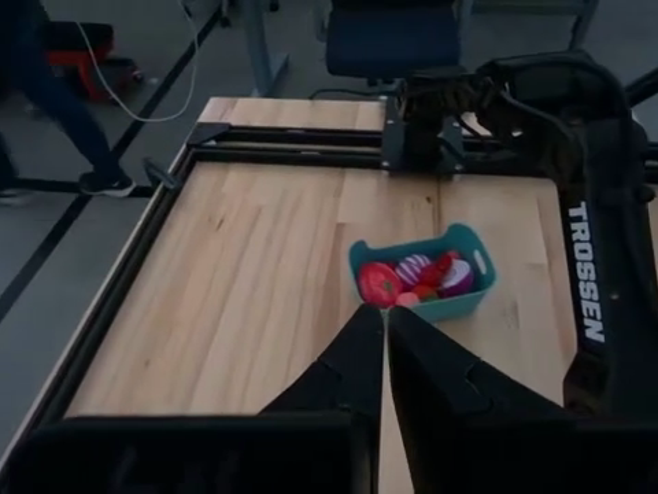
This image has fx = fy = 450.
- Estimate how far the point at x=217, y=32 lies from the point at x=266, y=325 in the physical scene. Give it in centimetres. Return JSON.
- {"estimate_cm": 309.8}
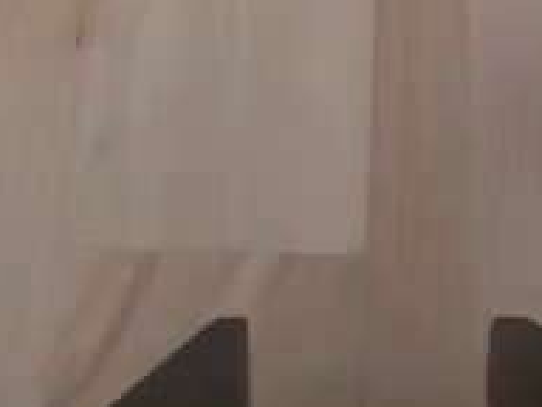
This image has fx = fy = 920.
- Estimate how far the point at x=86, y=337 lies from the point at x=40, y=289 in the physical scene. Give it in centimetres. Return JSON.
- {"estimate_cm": 1.1}
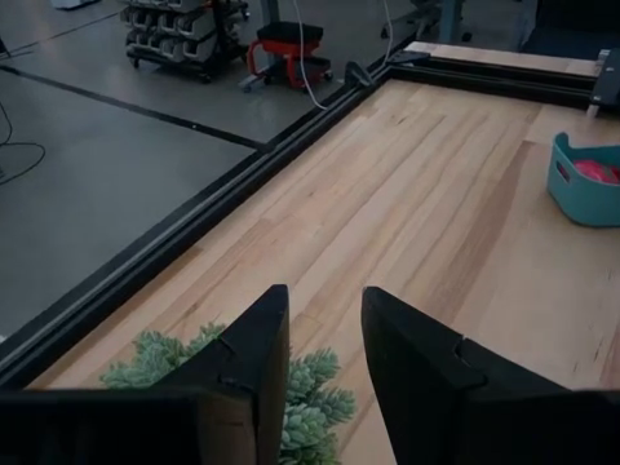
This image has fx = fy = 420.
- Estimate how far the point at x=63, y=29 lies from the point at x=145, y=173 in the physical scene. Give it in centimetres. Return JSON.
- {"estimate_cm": 343.0}
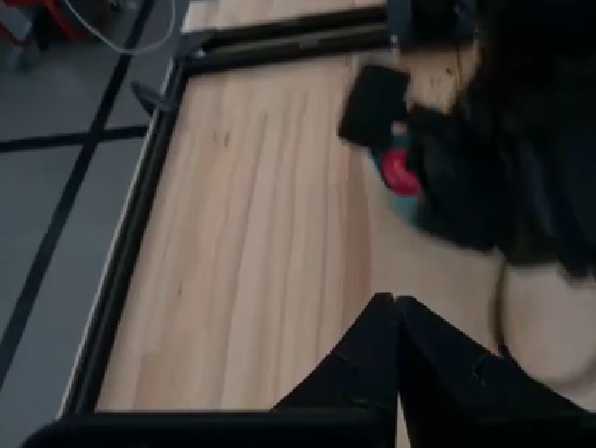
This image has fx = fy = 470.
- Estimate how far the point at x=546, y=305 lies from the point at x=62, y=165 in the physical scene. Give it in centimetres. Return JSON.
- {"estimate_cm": 211.9}
